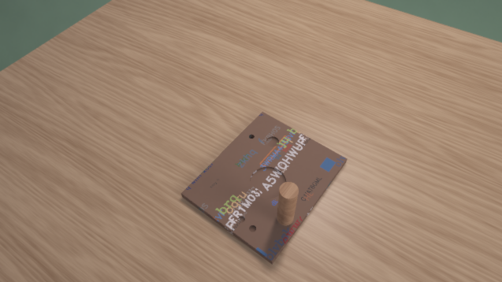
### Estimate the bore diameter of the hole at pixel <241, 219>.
approx. 0.3 inches

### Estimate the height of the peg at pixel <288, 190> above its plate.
approx. 2.3 inches

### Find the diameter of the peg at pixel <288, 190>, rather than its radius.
approx. 0.7 inches

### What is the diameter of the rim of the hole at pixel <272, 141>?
approx. 0.6 inches

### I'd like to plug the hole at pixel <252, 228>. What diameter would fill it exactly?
approx. 0.3 inches

